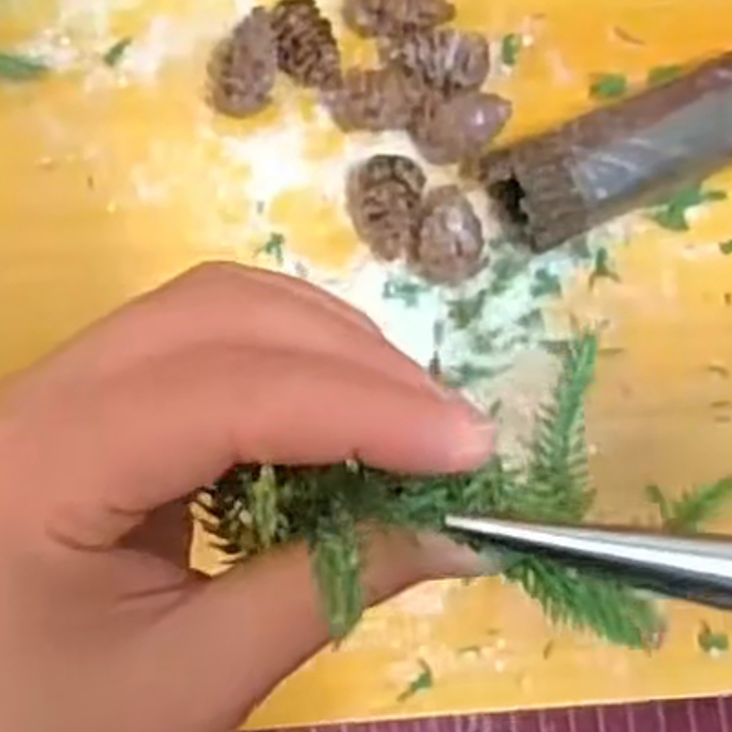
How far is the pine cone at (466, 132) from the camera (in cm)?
43.5
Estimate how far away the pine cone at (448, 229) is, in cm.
42.0
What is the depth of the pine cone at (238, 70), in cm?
43.7
